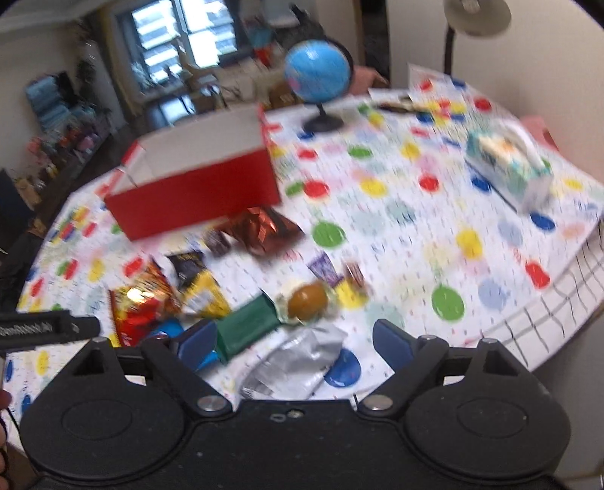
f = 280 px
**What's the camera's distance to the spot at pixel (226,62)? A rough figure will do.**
about 93 inches

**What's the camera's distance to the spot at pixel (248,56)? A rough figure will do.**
about 91 inches

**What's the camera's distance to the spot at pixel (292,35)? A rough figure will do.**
about 65 inches

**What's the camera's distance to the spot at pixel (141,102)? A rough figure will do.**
about 108 inches

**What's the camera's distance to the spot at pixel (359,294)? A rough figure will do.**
about 12 inches

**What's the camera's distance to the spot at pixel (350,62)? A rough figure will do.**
about 19 inches

